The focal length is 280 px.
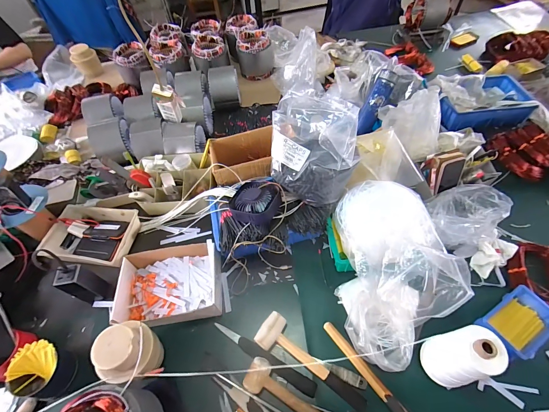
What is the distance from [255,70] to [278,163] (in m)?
0.77

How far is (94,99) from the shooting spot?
1.01 m

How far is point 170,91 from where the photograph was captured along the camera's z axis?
0.81 m

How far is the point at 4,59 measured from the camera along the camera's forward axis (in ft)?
4.64

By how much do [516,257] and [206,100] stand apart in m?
1.07

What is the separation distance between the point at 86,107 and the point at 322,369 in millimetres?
1132

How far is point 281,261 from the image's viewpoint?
2.539 feet

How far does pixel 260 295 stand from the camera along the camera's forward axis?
0.73 m

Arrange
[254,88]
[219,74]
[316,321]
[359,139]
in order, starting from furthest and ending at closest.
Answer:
[254,88] > [219,74] > [359,139] > [316,321]

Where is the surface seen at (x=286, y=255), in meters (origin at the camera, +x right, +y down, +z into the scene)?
(0.033, 0.138, 0.780)

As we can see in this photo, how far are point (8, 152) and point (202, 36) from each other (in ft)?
2.89

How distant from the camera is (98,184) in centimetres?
91.0

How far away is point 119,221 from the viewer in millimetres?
845

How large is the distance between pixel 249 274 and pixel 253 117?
2.233ft

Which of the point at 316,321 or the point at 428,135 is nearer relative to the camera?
the point at 316,321

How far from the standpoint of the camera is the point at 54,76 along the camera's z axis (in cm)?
130.1

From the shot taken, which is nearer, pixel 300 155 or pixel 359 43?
pixel 300 155

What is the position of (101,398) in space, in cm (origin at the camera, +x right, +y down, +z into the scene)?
(-29.3, 32.5, 47.0)

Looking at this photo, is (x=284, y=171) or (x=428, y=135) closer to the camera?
(x=284, y=171)

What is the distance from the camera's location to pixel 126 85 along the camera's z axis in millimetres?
1228

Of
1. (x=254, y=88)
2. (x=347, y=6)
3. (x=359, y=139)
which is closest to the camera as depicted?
(x=359, y=139)

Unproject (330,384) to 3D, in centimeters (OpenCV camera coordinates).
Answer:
(11.8, 37.9, 58.8)

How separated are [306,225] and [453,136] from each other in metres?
0.53
